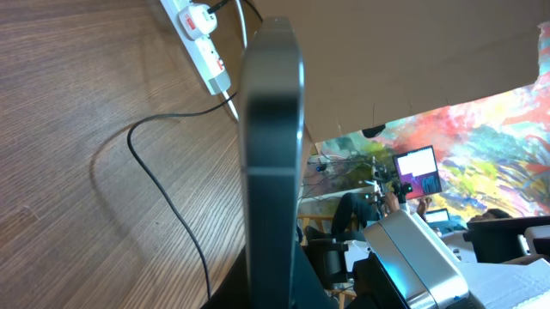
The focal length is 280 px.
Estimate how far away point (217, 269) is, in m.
0.439
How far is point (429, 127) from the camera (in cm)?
226.6
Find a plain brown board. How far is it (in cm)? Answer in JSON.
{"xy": [412, 51], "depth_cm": 75.1}
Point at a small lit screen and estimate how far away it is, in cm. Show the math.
Position in the image: (418, 170)
Opposite edges: (398, 177), (437, 168)
Apparent span = √((437 − 398)² + (177 − 168)²) = 40 px
Real span ≈ 32.8 cm
Distance = focal length × real span ÷ apparent span = 280 × 32.8 ÷ 40 = 229.6 cm
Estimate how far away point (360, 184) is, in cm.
228.8
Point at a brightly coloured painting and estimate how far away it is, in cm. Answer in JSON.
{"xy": [490, 136], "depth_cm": 219.5}
